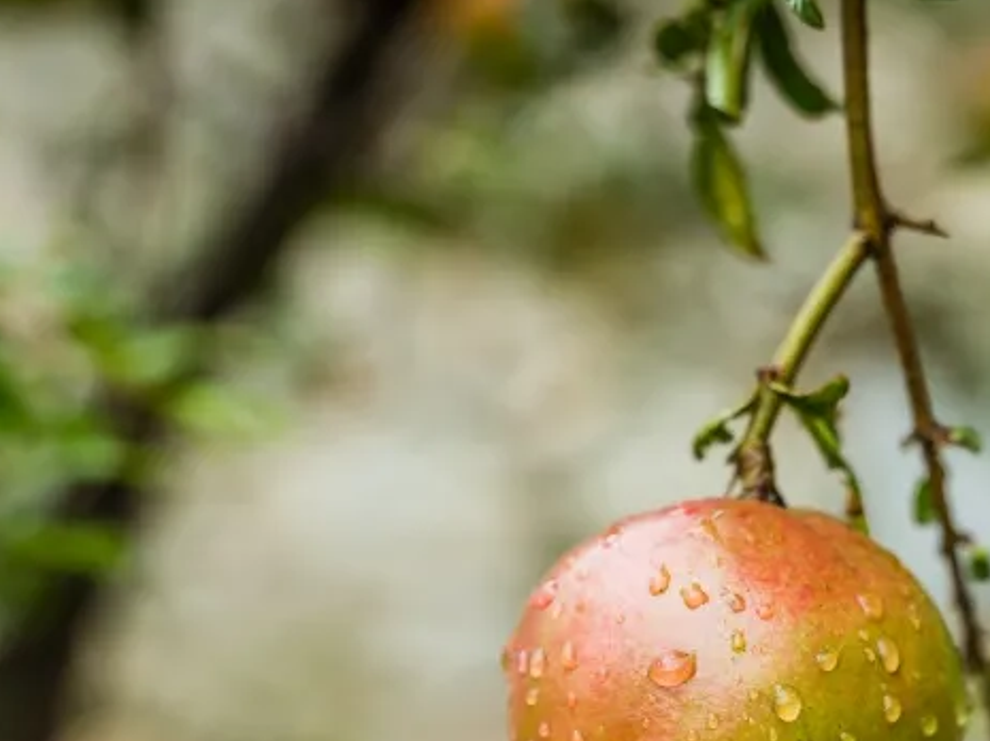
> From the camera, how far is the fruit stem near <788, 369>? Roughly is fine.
324 mm.
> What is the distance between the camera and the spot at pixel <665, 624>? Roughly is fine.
324 mm.
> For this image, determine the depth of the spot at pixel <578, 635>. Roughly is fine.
329 mm.
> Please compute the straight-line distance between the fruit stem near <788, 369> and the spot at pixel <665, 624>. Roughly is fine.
36 mm.
